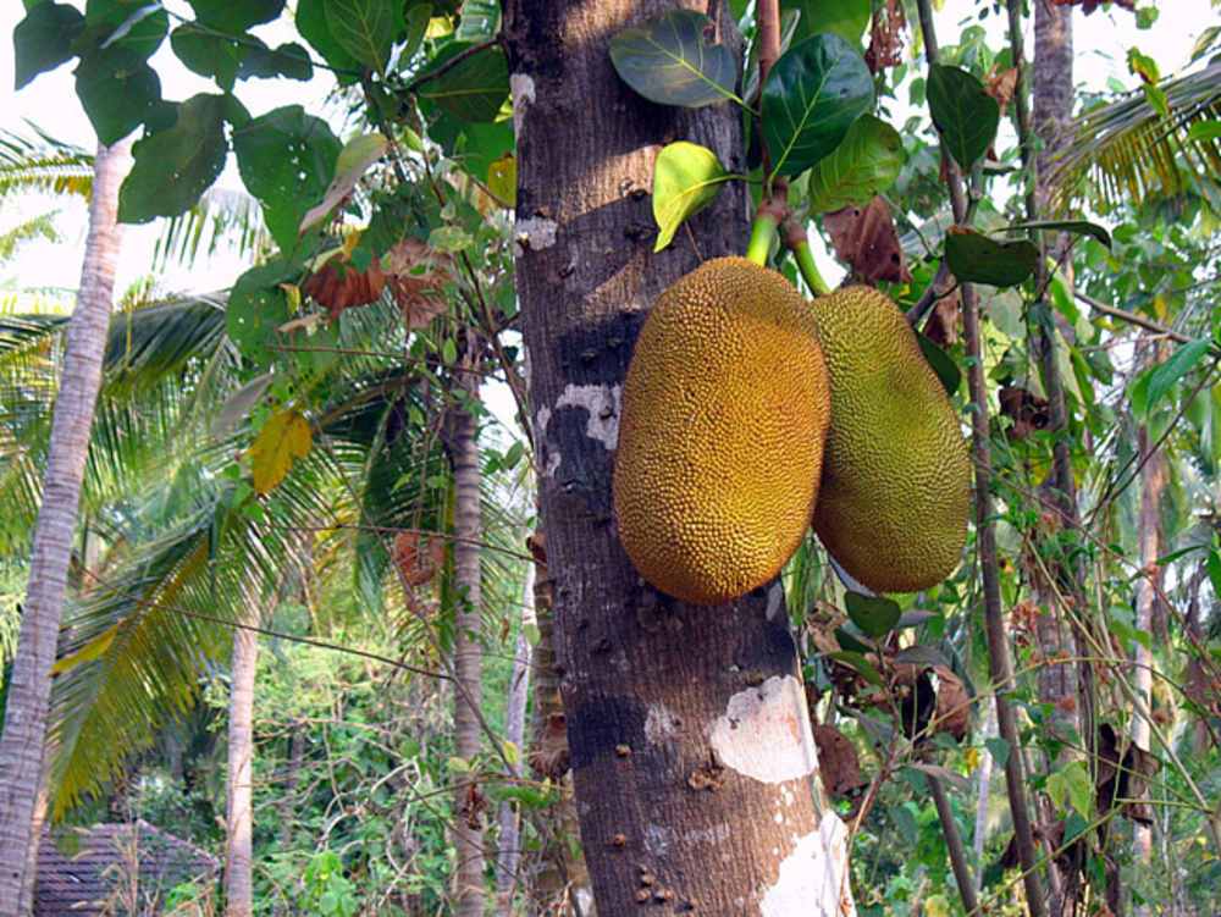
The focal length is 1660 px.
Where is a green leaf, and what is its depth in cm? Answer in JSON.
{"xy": [286, 166], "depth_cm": 213.2}
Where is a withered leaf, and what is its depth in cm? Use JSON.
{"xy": [418, 280], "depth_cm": 223.6}
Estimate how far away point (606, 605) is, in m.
1.53
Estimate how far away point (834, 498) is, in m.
1.62
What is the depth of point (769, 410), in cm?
152.5
